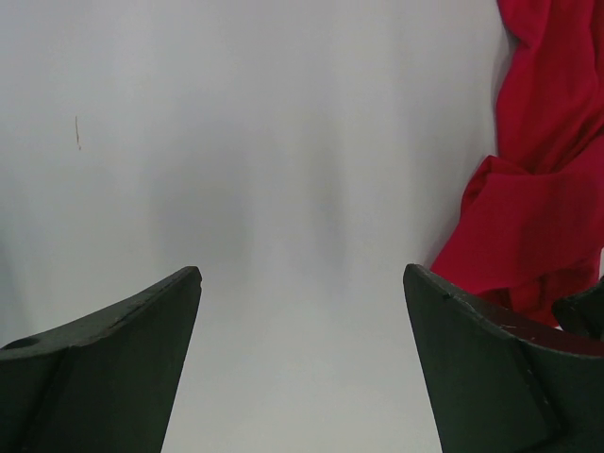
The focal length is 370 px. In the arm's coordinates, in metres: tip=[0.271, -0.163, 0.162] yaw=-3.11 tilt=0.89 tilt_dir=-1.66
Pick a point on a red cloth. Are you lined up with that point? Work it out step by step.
Red cloth: at (523, 249)
Going straight down, the gripper lands at: (277, 251)
Gap right in the image: about 0.190 m
Gap up in the image: about 0.000 m
Image right, in the arm's axes = (cos(yaw), sin(yaw)) = (cos(-3.11), sin(-3.11)) = (-1.000, -0.032)
Image up, in the arm's axes = (-sin(yaw), cos(yaw)) = (0.032, -1.000)
Move = gap right * image right + gap up * image up = 0.190 * (-1.000, -0.032) + 0.000 * (0.032, -1.000) = (-0.190, -0.006) m
Target = tip + move = (0.271, -0.163) + (-0.190, -0.006) = (0.081, -0.169) m
Length of the move = sqrt((-0.190)^2 + (-0.006)^2) = 0.190 m
Lined up (within 0.02 m)? 0.190 >= 0.02, so no
